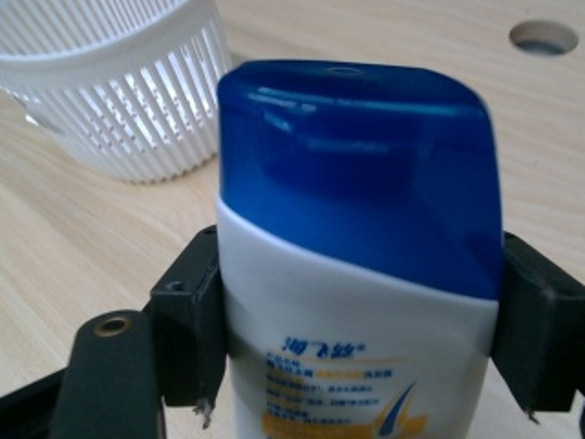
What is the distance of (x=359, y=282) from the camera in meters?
0.07

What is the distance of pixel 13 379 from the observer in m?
0.21

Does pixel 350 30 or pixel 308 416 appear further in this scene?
pixel 350 30

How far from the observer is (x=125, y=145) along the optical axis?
239 millimetres

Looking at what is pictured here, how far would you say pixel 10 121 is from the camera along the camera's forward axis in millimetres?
341

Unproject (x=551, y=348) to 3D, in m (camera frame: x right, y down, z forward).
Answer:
(0.045, 0.023, 0.067)

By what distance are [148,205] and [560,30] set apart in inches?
13.32

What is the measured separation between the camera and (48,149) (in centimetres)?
31.3

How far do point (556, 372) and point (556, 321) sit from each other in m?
0.01

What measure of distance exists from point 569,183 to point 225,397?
22.2cm

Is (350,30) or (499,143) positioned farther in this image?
(350,30)

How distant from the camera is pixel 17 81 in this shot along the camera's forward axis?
20.6 cm

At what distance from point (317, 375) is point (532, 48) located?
339 mm

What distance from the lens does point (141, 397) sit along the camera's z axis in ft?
0.17

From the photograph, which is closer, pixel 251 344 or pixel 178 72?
pixel 251 344

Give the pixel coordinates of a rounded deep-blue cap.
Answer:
[357, 156]

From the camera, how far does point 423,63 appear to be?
0.989 ft

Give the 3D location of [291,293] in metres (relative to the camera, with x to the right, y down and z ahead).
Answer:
(0.000, 0.013, 0.068)
